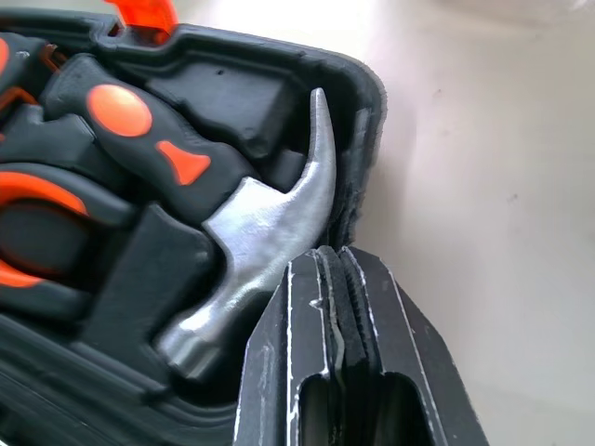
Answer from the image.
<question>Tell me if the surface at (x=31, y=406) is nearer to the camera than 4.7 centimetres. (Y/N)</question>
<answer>N</answer>
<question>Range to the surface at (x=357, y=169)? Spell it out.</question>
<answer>ten centimetres</answer>
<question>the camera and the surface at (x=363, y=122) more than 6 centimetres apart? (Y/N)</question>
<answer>Y</answer>
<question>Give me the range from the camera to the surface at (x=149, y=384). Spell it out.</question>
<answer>ten centimetres</answer>
